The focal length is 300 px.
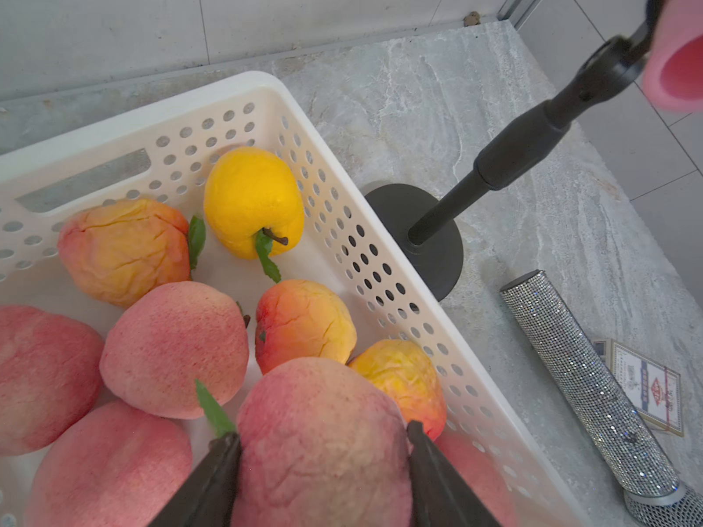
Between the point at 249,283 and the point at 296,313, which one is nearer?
the point at 296,313

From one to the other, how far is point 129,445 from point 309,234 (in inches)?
6.54

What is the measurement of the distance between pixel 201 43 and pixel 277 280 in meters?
0.231

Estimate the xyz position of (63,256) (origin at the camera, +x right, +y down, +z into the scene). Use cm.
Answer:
(-16.0, -0.4, 15.2)

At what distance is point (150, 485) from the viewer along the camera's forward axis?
12.3 cm

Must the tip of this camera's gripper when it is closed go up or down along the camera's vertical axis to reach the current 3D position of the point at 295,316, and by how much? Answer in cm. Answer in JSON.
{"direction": "up", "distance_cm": 2.6}

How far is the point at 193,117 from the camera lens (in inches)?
6.44

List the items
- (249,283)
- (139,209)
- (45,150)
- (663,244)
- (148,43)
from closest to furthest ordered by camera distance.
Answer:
(45,150) → (139,209) → (249,283) → (148,43) → (663,244)

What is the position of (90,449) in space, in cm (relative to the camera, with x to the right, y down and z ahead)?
(-11.7, 7.8, 12.1)

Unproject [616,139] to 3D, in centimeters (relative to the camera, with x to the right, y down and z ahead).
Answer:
(34.5, -15.2, 41.8)

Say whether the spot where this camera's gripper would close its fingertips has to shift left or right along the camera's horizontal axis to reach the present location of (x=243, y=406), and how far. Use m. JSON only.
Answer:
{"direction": "left", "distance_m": 0.026}

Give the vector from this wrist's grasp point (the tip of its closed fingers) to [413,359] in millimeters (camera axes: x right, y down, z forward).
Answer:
(44, 2, 88)

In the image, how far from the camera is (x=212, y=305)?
151 millimetres

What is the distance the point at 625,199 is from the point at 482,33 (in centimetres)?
26.1

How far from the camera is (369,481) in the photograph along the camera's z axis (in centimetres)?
7.1

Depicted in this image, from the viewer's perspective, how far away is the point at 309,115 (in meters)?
0.277

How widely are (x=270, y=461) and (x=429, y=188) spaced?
26.9 centimetres

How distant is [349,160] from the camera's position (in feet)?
0.899

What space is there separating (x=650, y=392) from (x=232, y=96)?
0.421 m

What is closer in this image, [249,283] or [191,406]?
[191,406]

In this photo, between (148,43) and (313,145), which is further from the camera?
(148,43)

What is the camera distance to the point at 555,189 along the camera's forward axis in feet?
1.160

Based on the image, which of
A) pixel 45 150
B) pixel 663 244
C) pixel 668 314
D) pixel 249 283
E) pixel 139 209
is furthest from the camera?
pixel 663 244

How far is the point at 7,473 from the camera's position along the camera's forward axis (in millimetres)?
143

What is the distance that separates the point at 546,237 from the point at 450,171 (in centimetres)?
12.3

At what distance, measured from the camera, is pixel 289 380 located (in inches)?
3.35

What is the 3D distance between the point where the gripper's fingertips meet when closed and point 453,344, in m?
0.103
